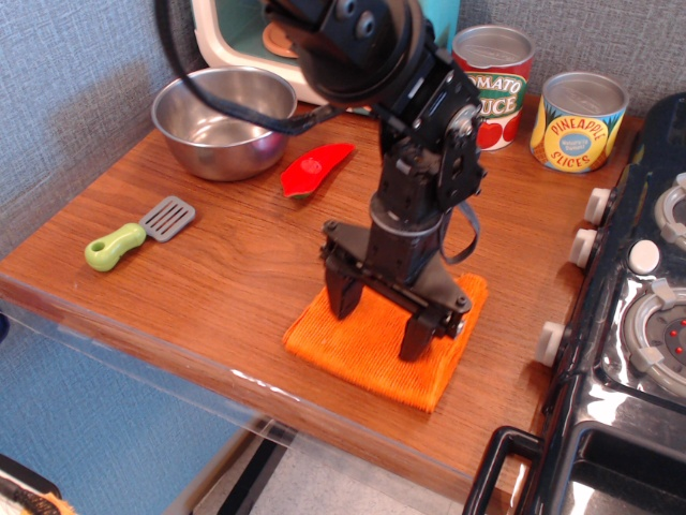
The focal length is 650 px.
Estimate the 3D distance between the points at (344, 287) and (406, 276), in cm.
5.6
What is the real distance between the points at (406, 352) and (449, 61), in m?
0.20
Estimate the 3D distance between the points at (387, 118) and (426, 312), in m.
0.15
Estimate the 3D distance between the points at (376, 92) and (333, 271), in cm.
18.7
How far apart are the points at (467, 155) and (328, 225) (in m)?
0.12
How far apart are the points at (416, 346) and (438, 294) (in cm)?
3.8
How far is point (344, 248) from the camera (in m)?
0.40
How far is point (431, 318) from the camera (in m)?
0.38
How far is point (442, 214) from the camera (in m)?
0.34
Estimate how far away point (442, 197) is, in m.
0.32
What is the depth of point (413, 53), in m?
0.22
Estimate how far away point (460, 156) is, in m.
0.31
